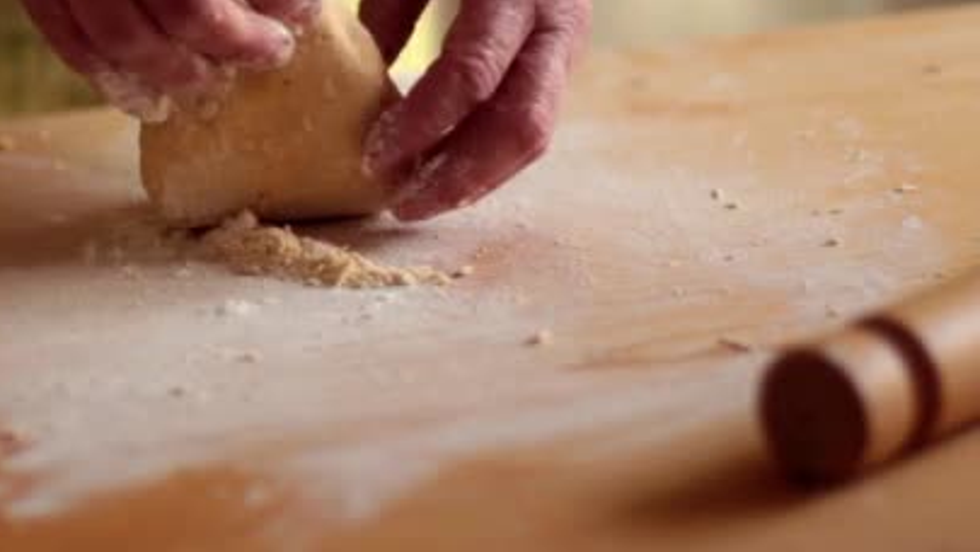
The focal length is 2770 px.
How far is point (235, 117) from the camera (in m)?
1.09
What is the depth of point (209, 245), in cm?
108.4
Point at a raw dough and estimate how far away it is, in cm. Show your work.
Location: (277, 136)
Endpoints: (156, 207), (385, 73)
Apparent size = √((385 − 156)² + (207 − 73)²) = 265 px
Actual size ≈ 10.5 cm
Depth = focal length × actual size ÷ apparent size = 2770 × 10.5 ÷ 265 = 109.8 cm
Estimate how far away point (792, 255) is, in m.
1.04
